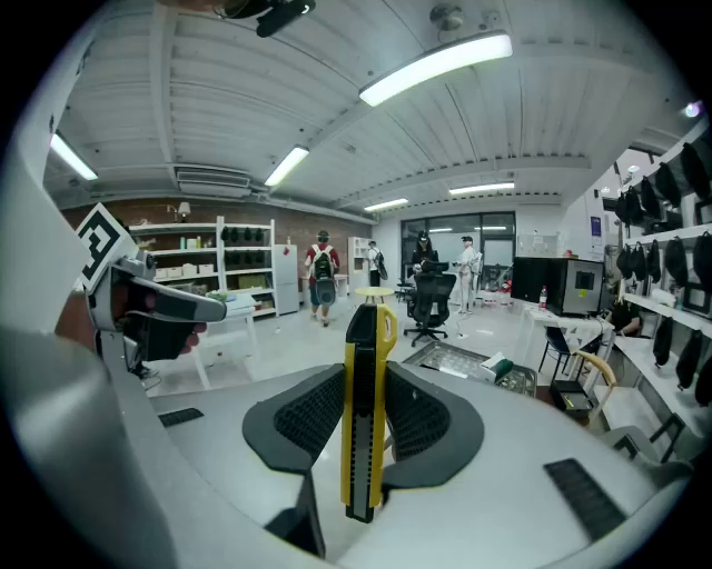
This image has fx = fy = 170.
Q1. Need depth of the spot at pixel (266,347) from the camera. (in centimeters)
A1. 204.4

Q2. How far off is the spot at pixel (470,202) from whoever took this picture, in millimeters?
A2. 3905

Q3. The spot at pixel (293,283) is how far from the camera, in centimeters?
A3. 350.3

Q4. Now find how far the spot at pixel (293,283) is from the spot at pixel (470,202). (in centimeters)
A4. 499.4

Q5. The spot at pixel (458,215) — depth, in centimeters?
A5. 431.3

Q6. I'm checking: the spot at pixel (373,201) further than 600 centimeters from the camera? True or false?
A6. False

